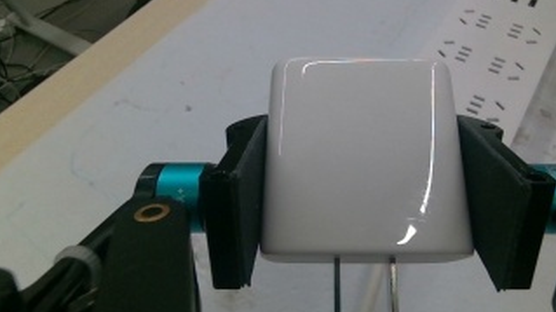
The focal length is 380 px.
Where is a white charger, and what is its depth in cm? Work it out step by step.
Pixel: (365, 201)
Opposite edges: (265, 196), (464, 196)
Apparent span = 464 - 265 = 199 px
Physical span: about 5.0 cm
Distance = focal length * physical span / apparent span = 380 * 5.0 / 199 = 9.5 cm
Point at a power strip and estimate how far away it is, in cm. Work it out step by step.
Pixel: (494, 40)
Opposite edges: (442, 24), (542, 69)
Apparent span = sqrt((542 - 442)^2 + (69 - 24)^2) = 110 px
Physical span: about 8.2 cm
Distance = focal length * physical span / apparent span = 380 * 8.2 / 110 = 28.3 cm
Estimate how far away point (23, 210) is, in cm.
27.9
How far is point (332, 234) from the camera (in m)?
0.091
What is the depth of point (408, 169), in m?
0.096
